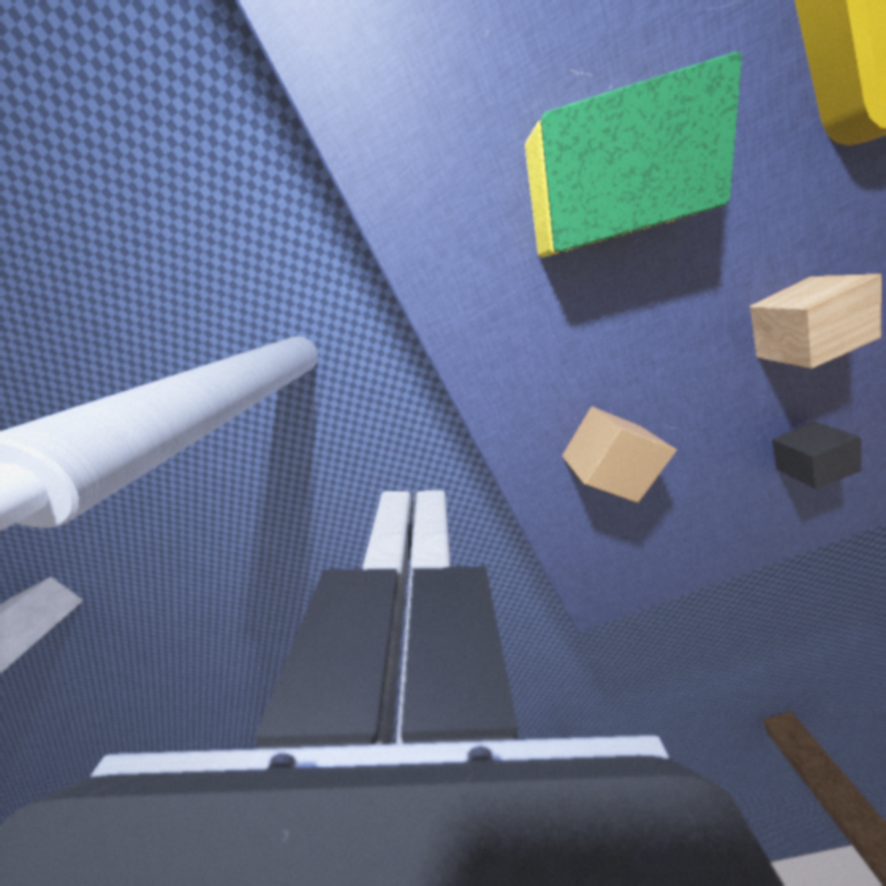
The lateral shift required before the jaws line up with the cube at (616, 454) is 14.8 cm to the right.
Lining my fingers up with the cube at (818, 454) takes a sideways move of 32.5 cm to the right.
For alignment with the block at (818, 318), the direction of travel is right.
Relative to the gripper, the sponge at (635, 155) is on the right.
